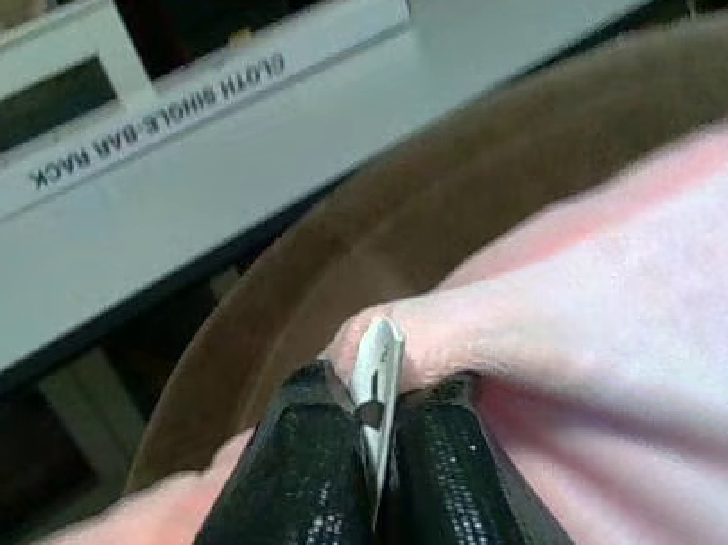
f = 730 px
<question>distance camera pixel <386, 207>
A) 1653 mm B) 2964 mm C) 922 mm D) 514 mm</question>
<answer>D)</answer>
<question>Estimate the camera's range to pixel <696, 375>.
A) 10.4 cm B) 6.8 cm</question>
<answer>A)</answer>
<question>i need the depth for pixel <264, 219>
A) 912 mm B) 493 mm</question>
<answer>B)</answer>
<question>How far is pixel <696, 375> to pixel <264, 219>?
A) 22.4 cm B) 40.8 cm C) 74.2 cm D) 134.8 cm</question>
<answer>B)</answer>
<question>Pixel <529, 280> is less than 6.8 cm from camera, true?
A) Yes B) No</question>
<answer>B)</answer>
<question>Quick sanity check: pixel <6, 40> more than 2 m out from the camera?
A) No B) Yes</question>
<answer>A)</answer>
